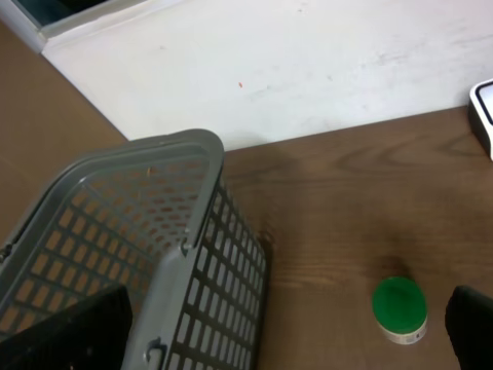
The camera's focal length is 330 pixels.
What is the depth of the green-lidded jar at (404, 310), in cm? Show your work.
Actual size ≈ 6.4 cm
Edge pixels: (373, 310), (426, 310)
Size in pixels = 426 − 373 = 53 px
Distance = focal length × actual size / size in pixels = 330 × 6.4 / 53 = 39.8 cm
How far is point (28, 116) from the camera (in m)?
0.61
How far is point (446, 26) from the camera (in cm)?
54.1
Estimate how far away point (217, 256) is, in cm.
38.8
